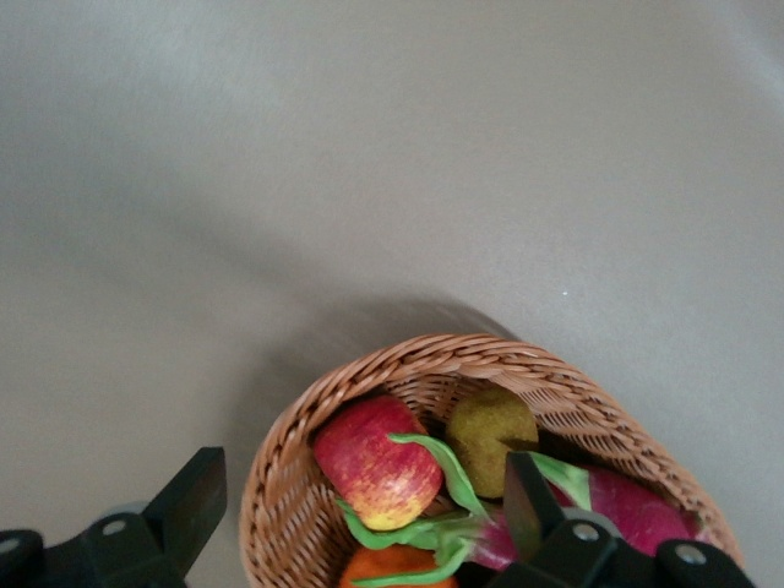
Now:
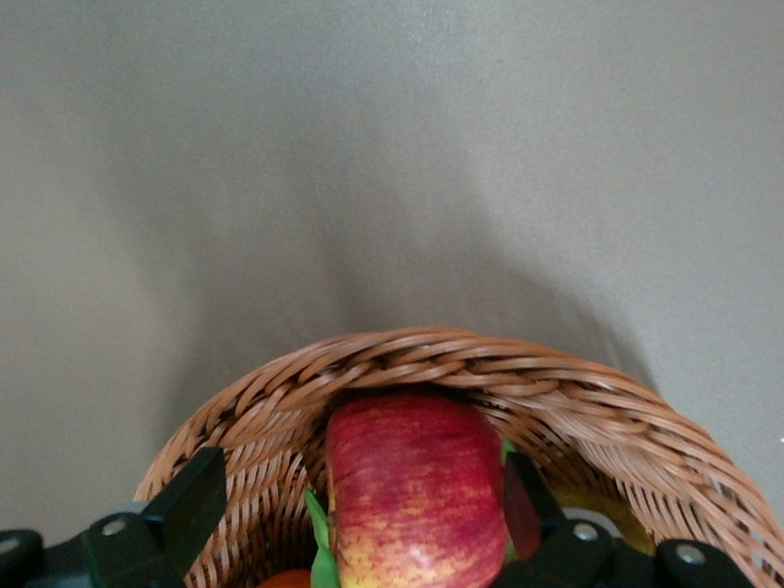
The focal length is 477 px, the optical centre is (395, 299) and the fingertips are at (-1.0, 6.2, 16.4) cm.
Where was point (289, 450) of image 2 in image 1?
[313, 485]
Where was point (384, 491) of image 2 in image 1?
[350, 466]
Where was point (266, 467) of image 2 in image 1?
[305, 503]
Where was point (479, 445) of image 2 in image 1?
[386, 414]
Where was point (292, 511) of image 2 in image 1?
[340, 519]
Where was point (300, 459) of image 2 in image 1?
[324, 487]
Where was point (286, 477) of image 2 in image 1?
[324, 502]
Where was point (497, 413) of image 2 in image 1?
[405, 386]
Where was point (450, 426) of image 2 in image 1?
[367, 415]
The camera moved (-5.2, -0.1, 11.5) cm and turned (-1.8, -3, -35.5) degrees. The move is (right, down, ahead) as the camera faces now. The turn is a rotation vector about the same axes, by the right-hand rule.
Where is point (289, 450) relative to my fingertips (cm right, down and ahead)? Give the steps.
Same point in image 1: (313, 485)
Lens distortion: small
Without the rotation = (313, 485) rotated by (1.8, 3, 35.5) degrees = (252, 394)
Shift in y = 394 - 450 = -56 px
Pixels from centre = 394 - 299 = 95 px
Depth = (focal length * move down - pixels from centre * move ahead) / shift = (477 * (-0.1) - 95 * 11.5) / (-56) = (-47.7 - 1092.5) / (-56) = -1140.2 / (-56) = 20.4 cm
Right of the camera = (x - centre x) * depth / focal length = (289 - 395) * 20.4 / 477 = -4.5 cm
Down from the camera = (y - centre y) * depth / focal length = (450 - 299) * 20.4 / 477 = 6.5 cm
From the fingertips = (right, down, depth) - fingertips = (-4.5, 6.5, 20.4) - (-1.0, 6.2, 16.4) = (-3.5, 0.3, 4.0) cm
Would closing now pinch that exact spot? no
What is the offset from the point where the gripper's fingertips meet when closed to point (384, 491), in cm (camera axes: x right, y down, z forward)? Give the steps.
Same point in image 1: (350, 466)
Lens distortion: small
Without the rotation = (350, 466) rotated by (1.8, 3, 35.5) degrees = (291, 400)
Shift in x = 291 - 384 = -93 px
Pixels from centre = 291 - 395 = -104 px
Depth = (focal length * move right - pixels from centre * move ahead) / shift = (477 * (-5.2) - (-104) * 11.5) / (-93) = (-2480.4 - (-1196)) / (-93) = -1284.4 / (-93) = 13.8 cm
Right of the camera = (x - centre x) * depth / focal length = (384 - 395) * 13.8 / 477 = -0.3 cm
Down from the camera = (y - centre y) * depth / focal length = (491 - 299) * 13.8 / 477 = 5.6 cm
From the fingertips = (right, down, depth) - fingertips = (-0.3, 5.6, 13.8) - (-1.0, 6.2, 16.4) = (0.7, -0.6, -2.6) cm
Would closing now pinch that exact spot? maybe
